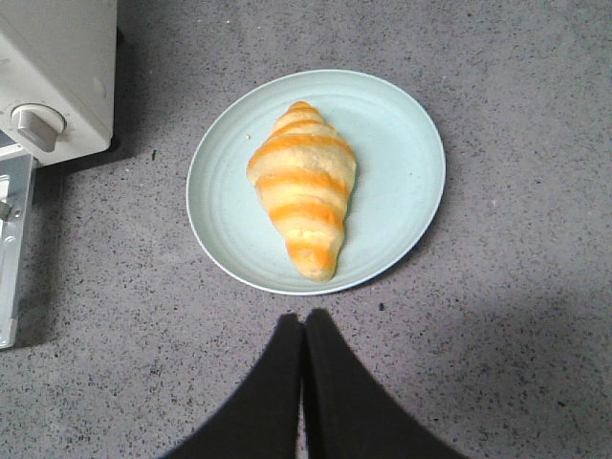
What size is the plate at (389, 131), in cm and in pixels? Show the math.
Actual span ≈ 19.8 cm
Opposite edges: (187, 182), (444, 182)
Apparent span = 444 − 187 = 257 px
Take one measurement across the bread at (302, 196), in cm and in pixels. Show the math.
Actual span ≈ 7.3 cm
Opposite edges: (269, 214), (355, 168)
Apparent span = √((355 − 269)² + (214 − 168)²) = 98 px
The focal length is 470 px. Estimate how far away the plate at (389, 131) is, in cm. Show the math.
Depth = focal length × actual span / apparent span = 470 × 19.8 / 257 = 36.2 cm
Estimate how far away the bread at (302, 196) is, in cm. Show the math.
Depth = focal length × actual span / apparent span = 470 × 7.3 / 98 = 35.0 cm
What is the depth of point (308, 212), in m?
0.326
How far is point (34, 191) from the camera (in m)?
0.438
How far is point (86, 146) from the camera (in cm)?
39.9
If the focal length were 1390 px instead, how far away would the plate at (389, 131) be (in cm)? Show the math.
Depth = focal length × actual span / apparent span = 1390 × 19.8 / 257 = 107.1 cm
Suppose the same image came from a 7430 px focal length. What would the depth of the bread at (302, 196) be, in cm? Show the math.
Depth = focal length × actual span / apparent span = 7430 × 7.3 / 98 = 553.5 cm
